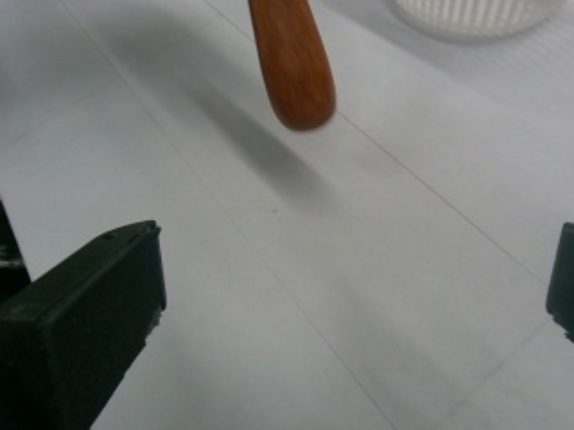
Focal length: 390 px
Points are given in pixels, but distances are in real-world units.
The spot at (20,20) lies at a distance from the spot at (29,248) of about 0.246 m.
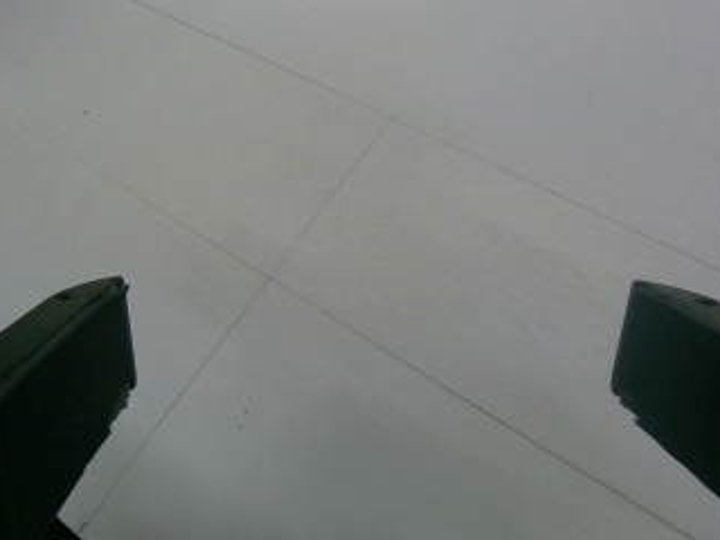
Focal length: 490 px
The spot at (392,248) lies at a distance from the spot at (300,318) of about 0.046 m.
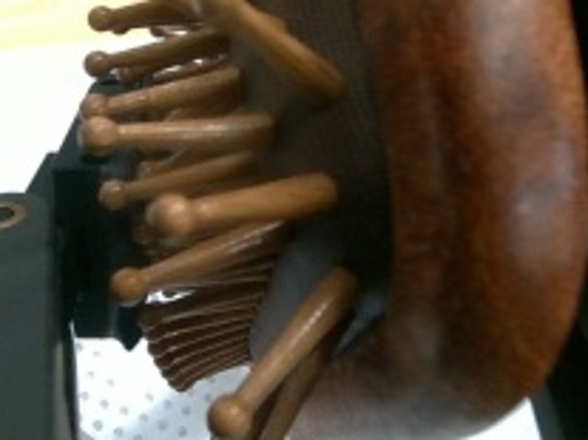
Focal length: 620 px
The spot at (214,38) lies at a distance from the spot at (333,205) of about 0.036 m.
